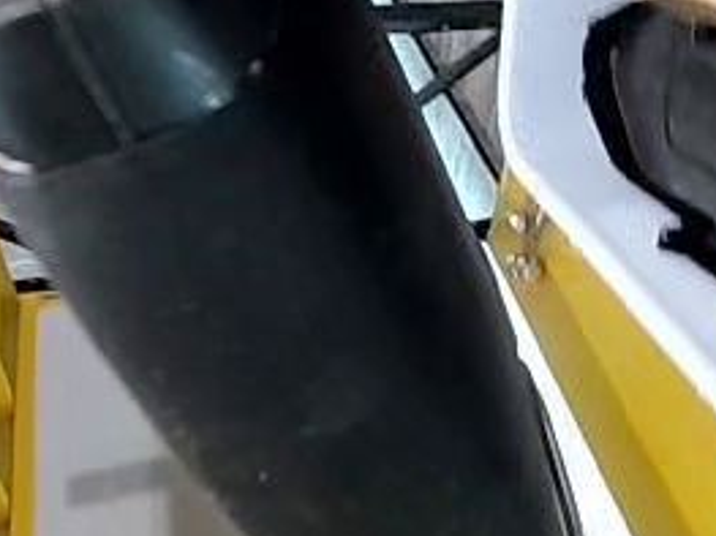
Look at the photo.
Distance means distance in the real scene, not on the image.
point x=480, y=368 to point x=447, y=276 straight line: 1.2 centimeters
measured distance point x=322, y=197 to point x=142, y=314: 1.8 centimeters
point x=480, y=368 camera range: 8.5 centimeters
direct distance point x=104, y=1–point x=379, y=523: 5.9 centimeters
point x=447, y=276-point x=104, y=1 closer to camera: Point x=104, y=1
point x=142, y=314 distance from lens: 7.1 centimeters
point x=684, y=112 z distance from camera: 48.6 centimeters
